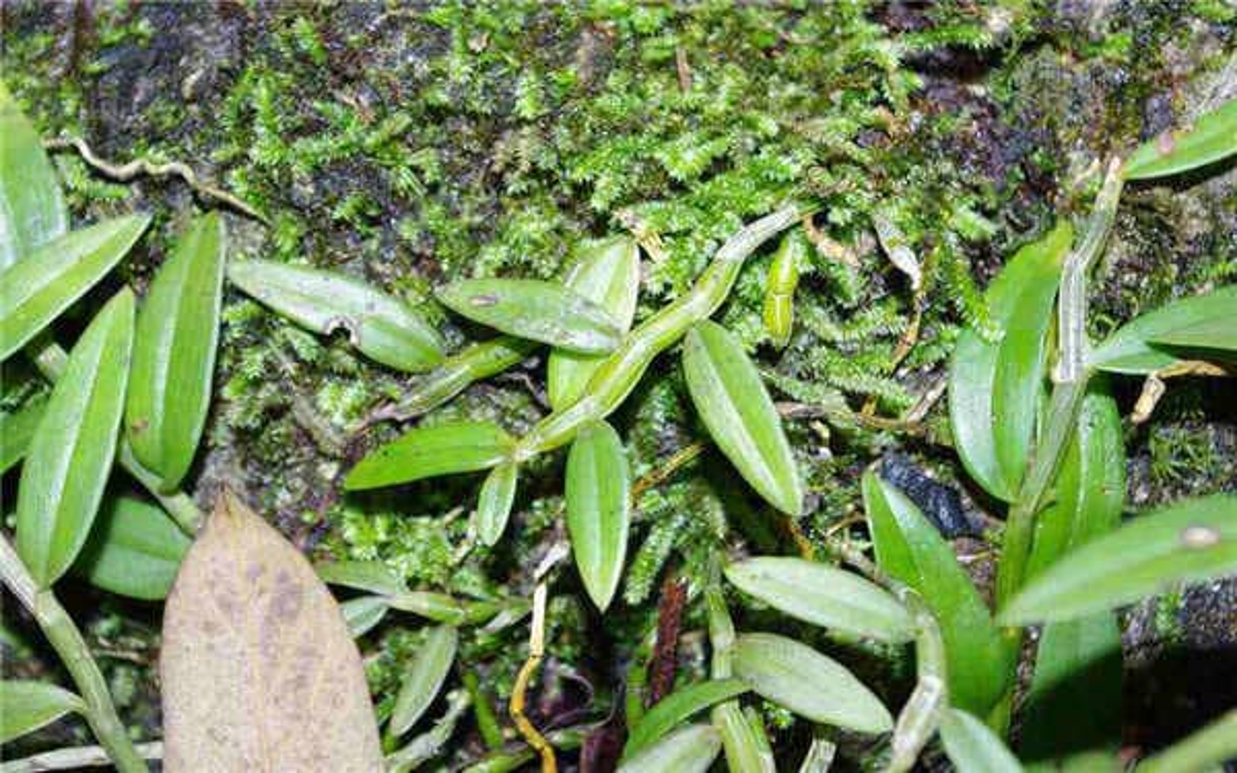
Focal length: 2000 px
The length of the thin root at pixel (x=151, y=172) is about 3.4 centimeters.
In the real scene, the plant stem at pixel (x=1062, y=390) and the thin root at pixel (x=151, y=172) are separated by 13.0 centimeters, point to point.
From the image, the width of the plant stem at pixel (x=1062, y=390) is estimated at 0.4 centimeters.
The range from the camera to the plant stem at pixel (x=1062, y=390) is 26.5 centimeters.
